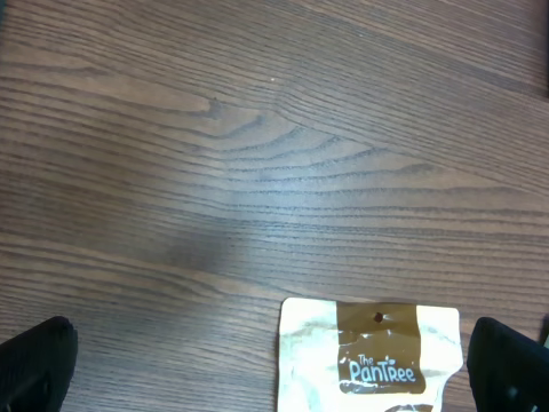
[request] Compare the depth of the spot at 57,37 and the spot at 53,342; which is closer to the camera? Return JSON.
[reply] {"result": "spot at 53,342"}
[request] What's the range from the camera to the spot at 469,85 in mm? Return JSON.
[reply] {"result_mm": 317}
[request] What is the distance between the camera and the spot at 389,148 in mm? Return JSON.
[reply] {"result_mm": 300}
